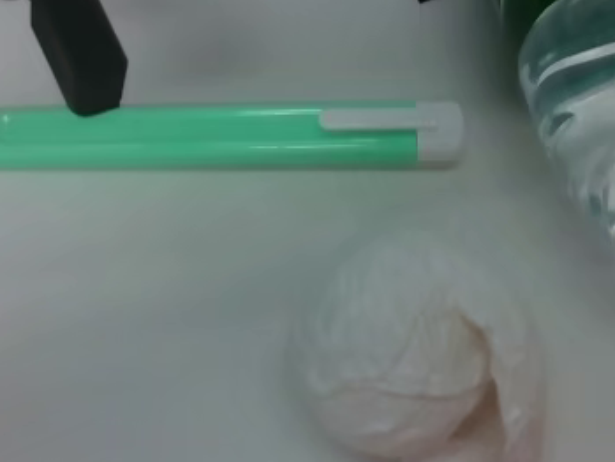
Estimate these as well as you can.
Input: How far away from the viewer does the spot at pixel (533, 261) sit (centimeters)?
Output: 26.5 cm from the camera.
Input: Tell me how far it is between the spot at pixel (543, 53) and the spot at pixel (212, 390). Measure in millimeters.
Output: Roughly 110 mm.
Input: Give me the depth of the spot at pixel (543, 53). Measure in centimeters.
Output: Its depth is about 24.6 cm.
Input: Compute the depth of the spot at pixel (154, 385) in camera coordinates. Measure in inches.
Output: Its depth is about 9.9 in.
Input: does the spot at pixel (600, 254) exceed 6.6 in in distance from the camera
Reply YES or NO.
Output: YES
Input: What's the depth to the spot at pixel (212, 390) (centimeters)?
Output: The spot at pixel (212, 390) sits about 25.1 cm away.
